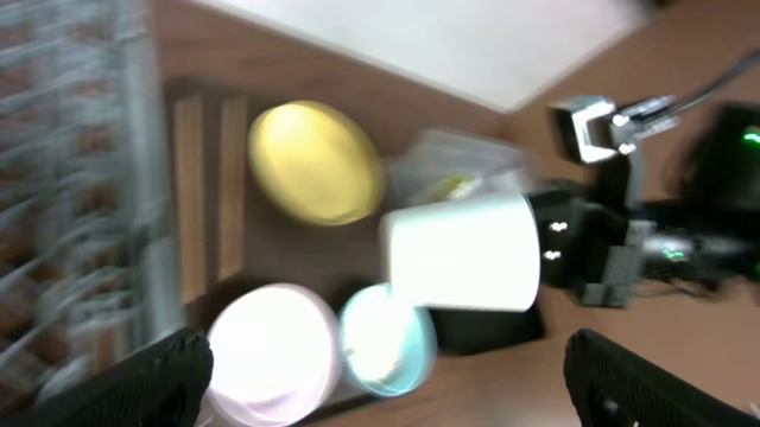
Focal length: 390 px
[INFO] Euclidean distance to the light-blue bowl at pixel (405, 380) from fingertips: 0.39 m.
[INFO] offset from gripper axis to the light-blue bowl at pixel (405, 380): 0.03 m right, 0.30 m down.
